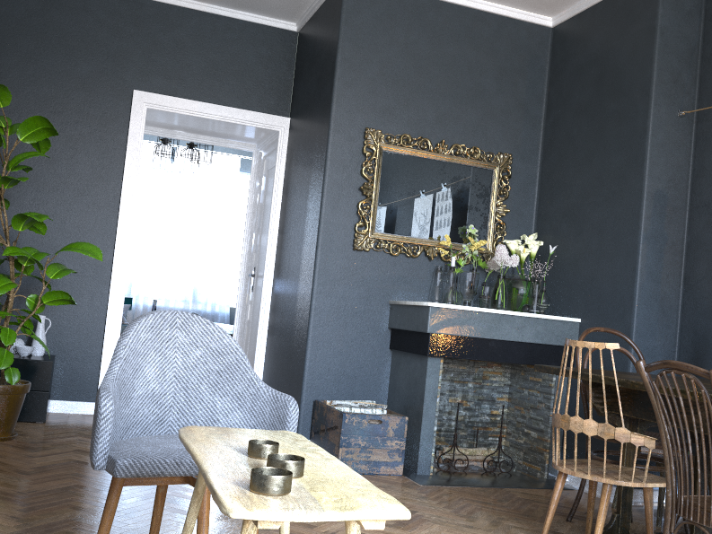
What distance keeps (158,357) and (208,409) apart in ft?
0.81

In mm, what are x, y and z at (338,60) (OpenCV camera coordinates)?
(-106, -1280, 4941)

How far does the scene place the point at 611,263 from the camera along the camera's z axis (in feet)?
14.9

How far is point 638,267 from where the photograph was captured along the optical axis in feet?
14.1

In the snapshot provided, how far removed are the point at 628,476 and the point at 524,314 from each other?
1.81m

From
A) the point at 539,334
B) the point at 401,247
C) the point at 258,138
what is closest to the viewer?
the point at 539,334

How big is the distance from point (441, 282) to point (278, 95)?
2013mm

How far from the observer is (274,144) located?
6.43 m

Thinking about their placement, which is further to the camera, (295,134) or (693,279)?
(295,134)

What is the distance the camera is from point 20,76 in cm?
540

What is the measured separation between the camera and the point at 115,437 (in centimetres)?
242

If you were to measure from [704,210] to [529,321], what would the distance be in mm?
1129

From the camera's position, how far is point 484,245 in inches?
205

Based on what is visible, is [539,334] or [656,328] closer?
[656,328]

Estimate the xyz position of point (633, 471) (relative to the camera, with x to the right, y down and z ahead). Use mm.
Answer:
(967, 714, 2766)

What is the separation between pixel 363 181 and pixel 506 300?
3.79 feet

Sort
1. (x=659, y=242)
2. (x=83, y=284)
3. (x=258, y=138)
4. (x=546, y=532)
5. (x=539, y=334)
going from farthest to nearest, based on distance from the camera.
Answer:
(x=258, y=138) → (x=83, y=284) → (x=539, y=334) → (x=659, y=242) → (x=546, y=532)

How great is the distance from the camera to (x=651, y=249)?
4.34 m

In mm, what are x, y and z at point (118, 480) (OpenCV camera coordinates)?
(-691, 623, 2323)

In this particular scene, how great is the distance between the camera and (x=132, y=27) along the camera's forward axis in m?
5.65

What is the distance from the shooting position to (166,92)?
18.7 ft

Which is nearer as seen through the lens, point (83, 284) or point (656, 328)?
point (656, 328)

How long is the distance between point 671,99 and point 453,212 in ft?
4.78
